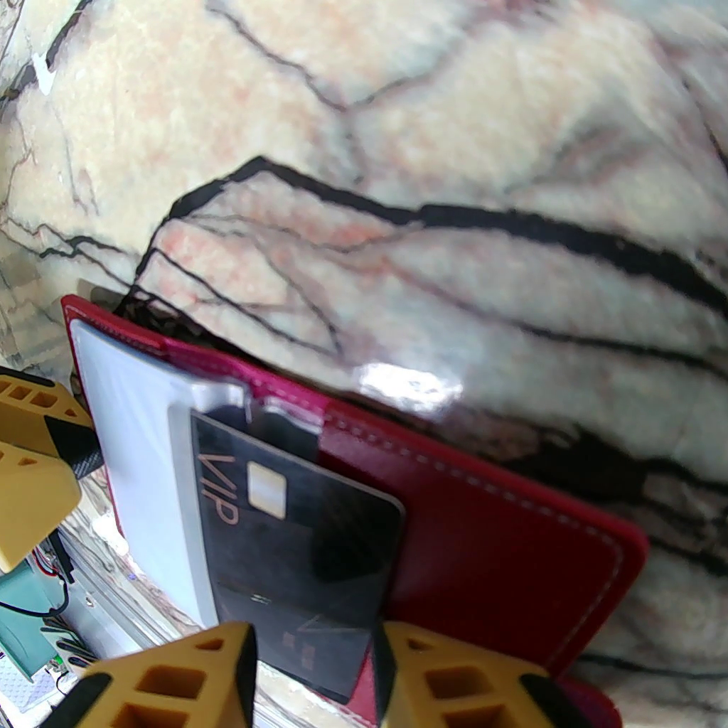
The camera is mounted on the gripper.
From the wrist camera view, how far is the black credit card @ (301, 542) from the fingertips? Report lengths in cm.
1.6 centimetres

From the wrist camera view, how far is the red cover @ (513, 567) from the fingertips?
(a) 2.3 centimetres
(b) 4.1 centimetres
b

